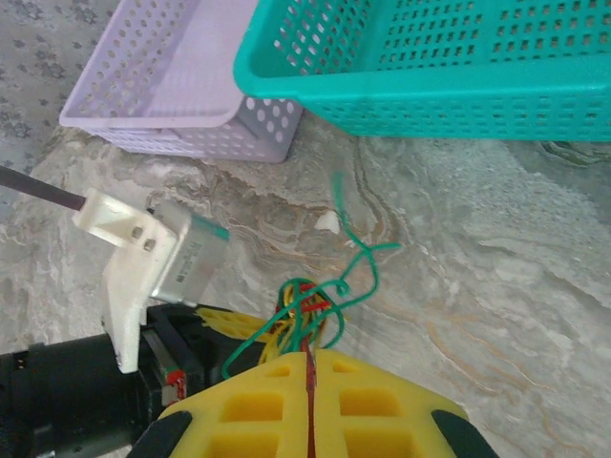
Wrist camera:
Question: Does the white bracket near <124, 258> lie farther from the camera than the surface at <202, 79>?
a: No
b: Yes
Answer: a: No

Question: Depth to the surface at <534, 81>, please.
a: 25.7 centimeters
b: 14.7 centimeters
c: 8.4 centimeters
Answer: b: 14.7 centimeters

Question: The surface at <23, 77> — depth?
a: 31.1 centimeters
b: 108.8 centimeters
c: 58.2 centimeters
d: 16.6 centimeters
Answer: c: 58.2 centimeters

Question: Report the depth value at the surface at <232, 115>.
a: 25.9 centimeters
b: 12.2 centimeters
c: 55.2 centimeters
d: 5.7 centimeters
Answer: a: 25.9 centimeters

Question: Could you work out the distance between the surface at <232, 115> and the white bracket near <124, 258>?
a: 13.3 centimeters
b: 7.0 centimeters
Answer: a: 13.3 centimeters

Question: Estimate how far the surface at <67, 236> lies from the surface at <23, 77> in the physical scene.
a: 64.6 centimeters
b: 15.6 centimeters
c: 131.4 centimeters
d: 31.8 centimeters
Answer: d: 31.8 centimeters

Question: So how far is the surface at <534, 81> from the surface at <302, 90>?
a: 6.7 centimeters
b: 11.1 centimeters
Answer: b: 11.1 centimeters

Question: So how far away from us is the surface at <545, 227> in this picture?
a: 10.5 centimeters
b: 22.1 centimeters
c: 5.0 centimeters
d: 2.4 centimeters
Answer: b: 22.1 centimeters

